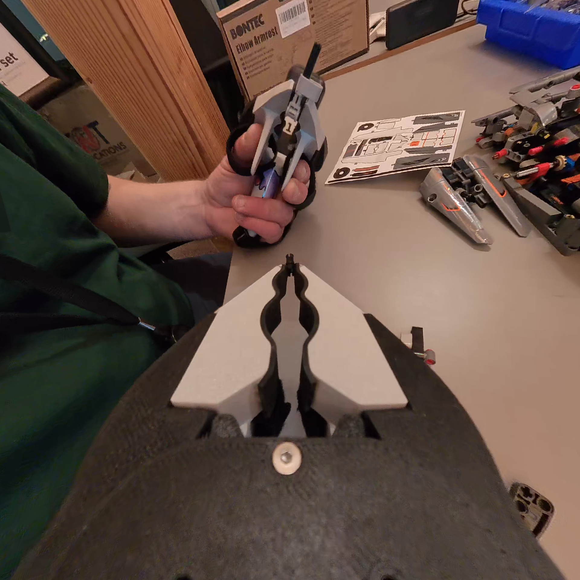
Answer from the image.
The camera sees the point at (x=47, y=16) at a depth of 0.41 meters.
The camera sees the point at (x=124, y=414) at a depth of 0.06 meters.
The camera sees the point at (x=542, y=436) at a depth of 0.15 meters.
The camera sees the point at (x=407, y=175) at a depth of 0.31 meters.
